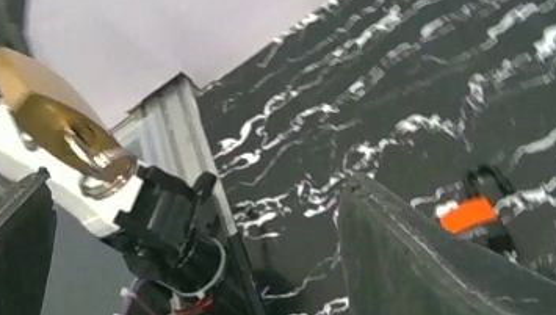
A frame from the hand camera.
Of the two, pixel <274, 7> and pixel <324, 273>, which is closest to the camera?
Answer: Pixel <324, 273>
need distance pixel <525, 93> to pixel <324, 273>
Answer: 9.5 inches
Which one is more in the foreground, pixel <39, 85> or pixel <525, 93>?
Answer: Pixel <39, 85>
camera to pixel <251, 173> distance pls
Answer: 29.5 inches
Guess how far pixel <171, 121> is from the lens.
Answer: 34.7 inches
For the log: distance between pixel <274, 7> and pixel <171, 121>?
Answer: 7.9 inches
